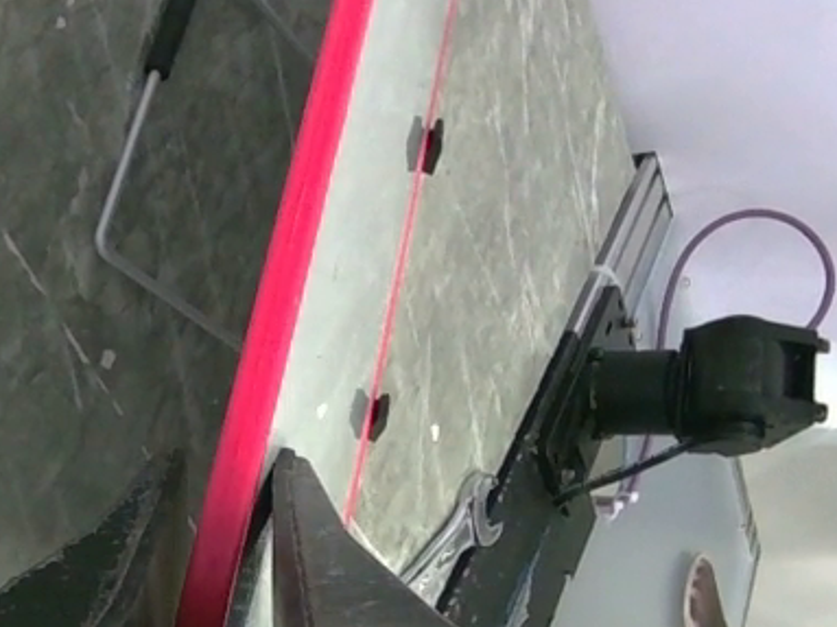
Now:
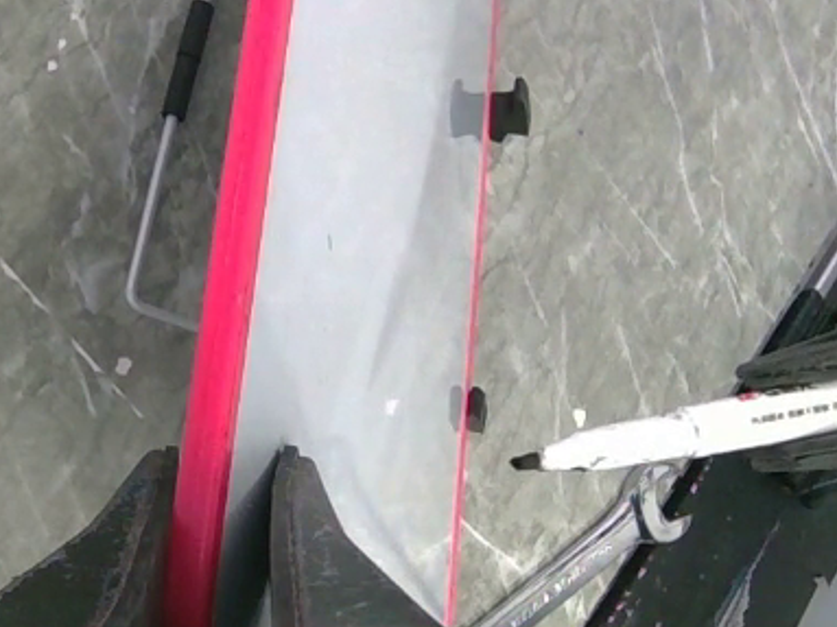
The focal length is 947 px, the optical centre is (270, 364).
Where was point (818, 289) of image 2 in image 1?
[576, 331]
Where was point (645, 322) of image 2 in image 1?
[479, 349]
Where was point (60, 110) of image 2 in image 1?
[66, 73]
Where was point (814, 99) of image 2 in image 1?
[581, 171]
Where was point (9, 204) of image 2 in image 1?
[14, 169]
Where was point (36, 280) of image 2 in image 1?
[35, 258]
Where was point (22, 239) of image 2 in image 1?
[25, 210]
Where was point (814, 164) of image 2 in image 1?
[579, 226]
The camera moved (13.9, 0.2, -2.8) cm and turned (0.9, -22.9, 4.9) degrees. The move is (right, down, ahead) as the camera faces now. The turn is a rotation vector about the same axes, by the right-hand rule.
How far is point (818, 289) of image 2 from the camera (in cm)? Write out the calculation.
Same point in image 1: (576, 331)
Lens distortion: small
With the camera's turn undone = (576, 331) rotated by (-0.9, 22.9, -4.9) degrees = (1082, 288)
Shift in x = 1082 - 818 = 264 px
Pixels from centre = 1082 - 270 = 812 px
Depth = (focal length * move right - pixels from centre * move ahead) / shift = (947 * 13.9 - 812 * (-2.8)) / 264 = (13163.3 - (-2273.6)) / 264 = 15436.9 / 264 = 58.5 cm
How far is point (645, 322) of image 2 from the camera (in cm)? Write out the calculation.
Same point in image 1: (479, 349)
Lens distortion: small
With the camera's turn undone = (479, 349) rotated by (-0.9, 22.9, -4.9) degrees = (939, 323)
Shift in x = 939 - 645 = 294 px
Pixels from centre = 939 - 270 = 669 px
Depth = (focal length * move right - pixels from centre * move ahead) / shift = (947 * 13.9 - 669 * (-2.8)) / 294 = (13163.3 - (-1873.2)) / 294 = 15036.5 / 294 = 51.1 cm
